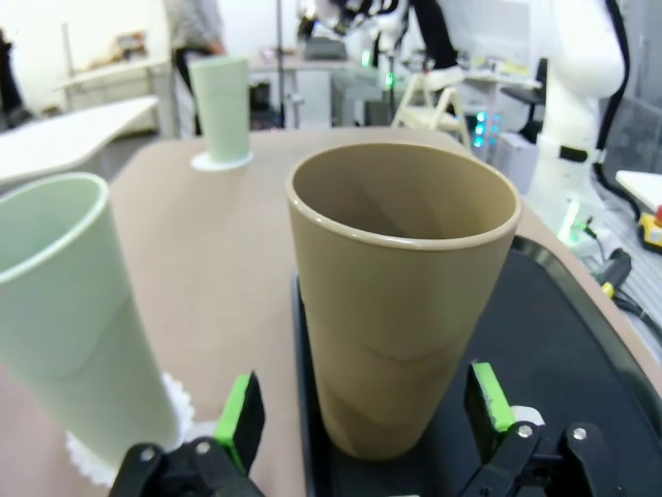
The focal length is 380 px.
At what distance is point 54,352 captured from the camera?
4.39 inches

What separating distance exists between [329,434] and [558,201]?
24.03 inches

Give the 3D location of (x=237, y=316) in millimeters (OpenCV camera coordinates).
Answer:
(-77, 49, 296)

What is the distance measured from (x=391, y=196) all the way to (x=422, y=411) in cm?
10.4

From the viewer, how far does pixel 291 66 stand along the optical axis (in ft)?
5.209

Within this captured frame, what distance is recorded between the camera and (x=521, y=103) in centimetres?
238.8

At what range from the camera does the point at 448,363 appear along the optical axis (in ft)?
0.476

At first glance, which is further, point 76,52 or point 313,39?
point 76,52

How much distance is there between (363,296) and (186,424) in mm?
173

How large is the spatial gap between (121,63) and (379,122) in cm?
262.9

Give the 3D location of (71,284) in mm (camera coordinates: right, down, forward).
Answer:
(-90, 10, 108)

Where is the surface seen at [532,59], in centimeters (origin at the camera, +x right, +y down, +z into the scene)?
(157.3, -154.6, 241.3)

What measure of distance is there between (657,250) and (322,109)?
231.0cm

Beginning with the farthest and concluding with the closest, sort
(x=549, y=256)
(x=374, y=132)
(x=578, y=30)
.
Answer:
1. (x=374, y=132)
2. (x=578, y=30)
3. (x=549, y=256)

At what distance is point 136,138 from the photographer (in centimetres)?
331.7

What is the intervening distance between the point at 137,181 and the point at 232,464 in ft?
1.794

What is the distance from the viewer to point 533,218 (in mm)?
426

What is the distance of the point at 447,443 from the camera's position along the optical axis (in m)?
0.202

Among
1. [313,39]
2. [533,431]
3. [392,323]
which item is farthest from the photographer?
[313,39]

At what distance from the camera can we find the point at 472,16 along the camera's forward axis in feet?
5.337

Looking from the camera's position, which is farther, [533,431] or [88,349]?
[88,349]

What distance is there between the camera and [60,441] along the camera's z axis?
18.7 cm

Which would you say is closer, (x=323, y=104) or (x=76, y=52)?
(x=323, y=104)
